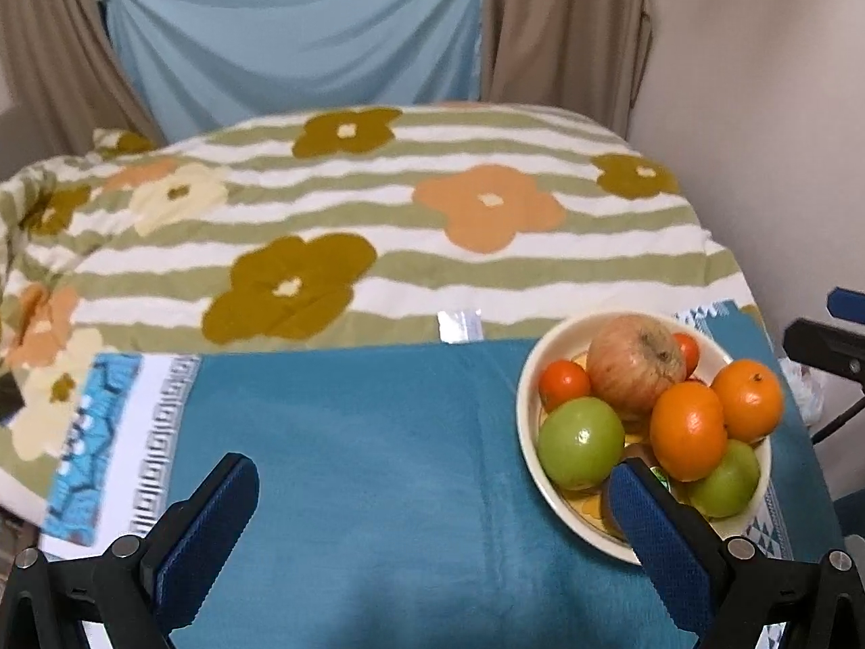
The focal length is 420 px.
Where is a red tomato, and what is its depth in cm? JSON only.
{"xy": [564, 381], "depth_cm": 26.2}
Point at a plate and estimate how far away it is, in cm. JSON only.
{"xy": [567, 342], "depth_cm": 29.8}
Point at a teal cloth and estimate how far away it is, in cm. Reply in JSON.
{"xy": [406, 631], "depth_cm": 19.6}
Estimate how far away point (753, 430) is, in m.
0.212
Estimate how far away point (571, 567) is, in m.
0.218
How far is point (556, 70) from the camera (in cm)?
114.2
